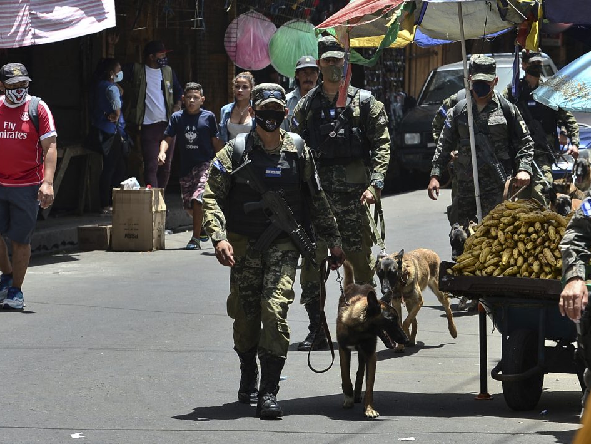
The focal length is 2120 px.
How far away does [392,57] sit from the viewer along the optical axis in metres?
44.6

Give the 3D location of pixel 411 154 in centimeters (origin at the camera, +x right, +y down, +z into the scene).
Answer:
(200, -115, 3647)

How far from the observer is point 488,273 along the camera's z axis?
1214cm

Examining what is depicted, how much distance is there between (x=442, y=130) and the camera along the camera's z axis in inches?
715

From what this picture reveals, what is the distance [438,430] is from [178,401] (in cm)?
194

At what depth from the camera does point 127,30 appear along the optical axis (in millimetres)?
30549

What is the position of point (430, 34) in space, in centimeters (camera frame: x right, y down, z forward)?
(110, -153, 1730)

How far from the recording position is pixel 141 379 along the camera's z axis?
13.8m

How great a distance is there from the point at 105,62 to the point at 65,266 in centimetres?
497

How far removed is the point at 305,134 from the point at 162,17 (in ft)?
54.8

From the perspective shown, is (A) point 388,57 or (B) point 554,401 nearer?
(B) point 554,401

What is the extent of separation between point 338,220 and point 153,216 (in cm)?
928

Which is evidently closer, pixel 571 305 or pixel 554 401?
pixel 571 305

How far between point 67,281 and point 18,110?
3587 mm

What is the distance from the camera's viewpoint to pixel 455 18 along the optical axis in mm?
16874

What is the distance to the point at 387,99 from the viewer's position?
140ft

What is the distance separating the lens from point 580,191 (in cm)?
2187

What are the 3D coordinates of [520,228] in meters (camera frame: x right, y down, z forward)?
(1.33, 0.04, 12.55)

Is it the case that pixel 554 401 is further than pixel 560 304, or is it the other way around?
pixel 554 401

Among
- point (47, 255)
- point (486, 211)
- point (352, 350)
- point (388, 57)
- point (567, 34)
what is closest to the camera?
point (352, 350)

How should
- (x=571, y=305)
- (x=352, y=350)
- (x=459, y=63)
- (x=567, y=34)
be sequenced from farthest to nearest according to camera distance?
(x=459, y=63) → (x=567, y=34) → (x=352, y=350) → (x=571, y=305)

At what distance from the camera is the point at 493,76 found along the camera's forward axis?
1733cm

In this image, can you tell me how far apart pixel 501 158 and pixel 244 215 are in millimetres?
5416
